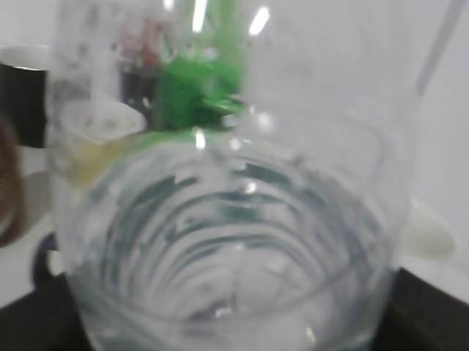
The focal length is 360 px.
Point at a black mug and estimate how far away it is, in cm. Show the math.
Location: (31, 93)
Opposite edges: (24, 46), (24, 145)
Apparent size = 145 - 46 = 99 px
Real size ≈ 9.6 cm
Distance from the camera = focal length * real size / apparent size = 360 * 9.6 / 99 = 34.9 cm
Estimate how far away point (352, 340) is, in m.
0.078
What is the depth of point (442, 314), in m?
0.063
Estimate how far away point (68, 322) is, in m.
0.062
